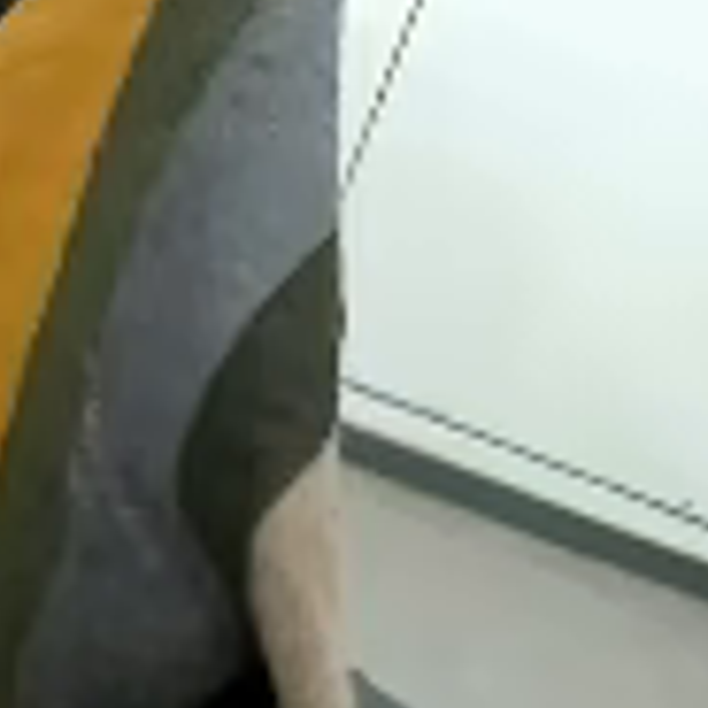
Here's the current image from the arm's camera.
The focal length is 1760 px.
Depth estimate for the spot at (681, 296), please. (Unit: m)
3.22 meters

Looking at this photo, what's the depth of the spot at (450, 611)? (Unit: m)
3.29 meters

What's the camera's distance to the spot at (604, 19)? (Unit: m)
3.00 meters

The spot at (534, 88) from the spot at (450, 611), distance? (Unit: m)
0.97 meters

